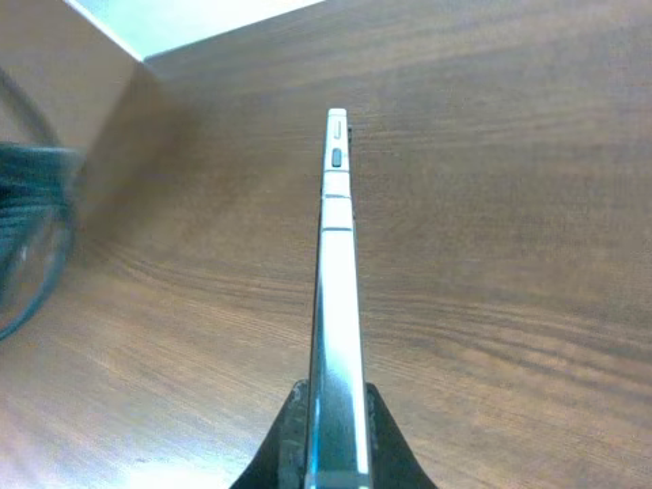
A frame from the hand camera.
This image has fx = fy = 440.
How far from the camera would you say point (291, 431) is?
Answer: 70 millimeters.
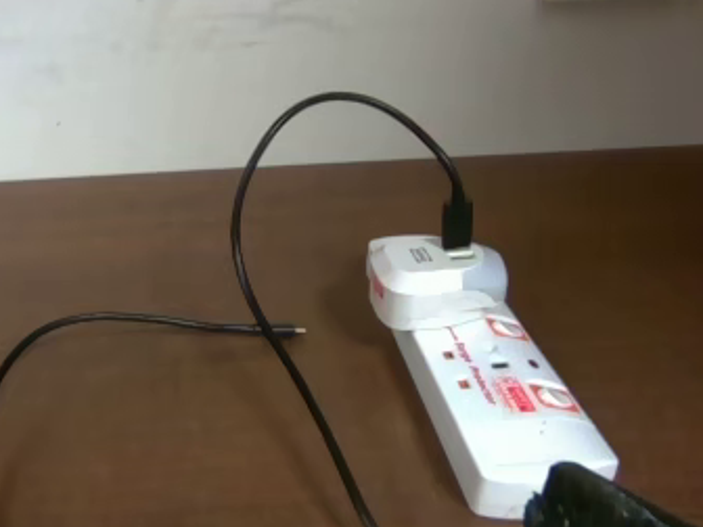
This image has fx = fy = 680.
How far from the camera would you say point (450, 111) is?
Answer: 637 millimeters.
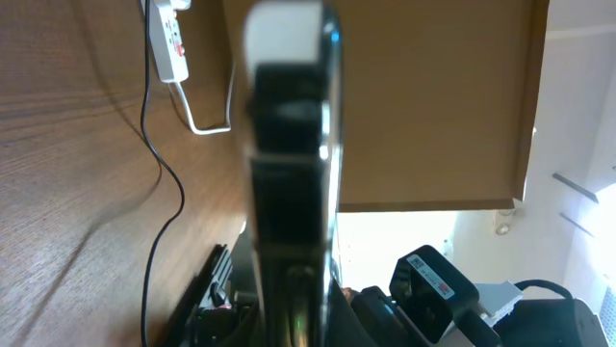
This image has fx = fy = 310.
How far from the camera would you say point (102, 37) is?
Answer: 367 millimeters.
